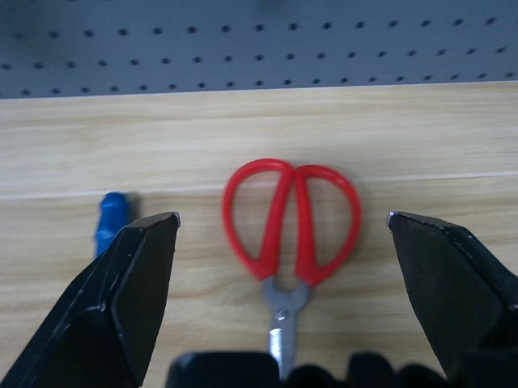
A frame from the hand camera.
Would you say the handle is narrower than 0.1 m?

Yep.

In the wrist camera's frame, what's the left/right, up/down and forward/back translation from the handle at <263, 267> to the scissors at <285, 303>? (in meters)

0.012 right, 0.018 down, 0.011 back

